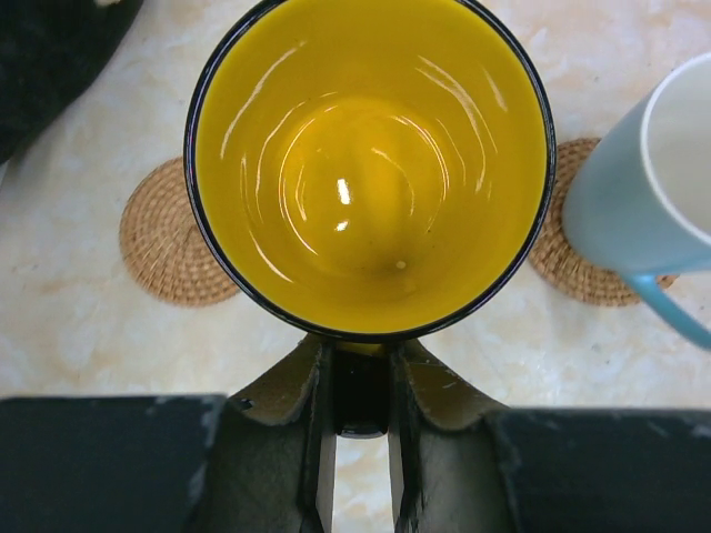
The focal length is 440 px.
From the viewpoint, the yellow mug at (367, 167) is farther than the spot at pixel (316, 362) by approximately 3.9 centimetres.
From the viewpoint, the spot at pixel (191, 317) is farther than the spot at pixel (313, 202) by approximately 13.1 centimetres.
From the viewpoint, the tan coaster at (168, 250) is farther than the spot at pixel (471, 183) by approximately 14.3 centimetres.
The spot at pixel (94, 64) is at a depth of 28.0 centimetres.
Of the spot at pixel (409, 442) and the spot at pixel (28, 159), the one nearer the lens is the spot at pixel (409, 442).
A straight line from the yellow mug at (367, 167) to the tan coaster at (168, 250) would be 18.4 centimetres long.
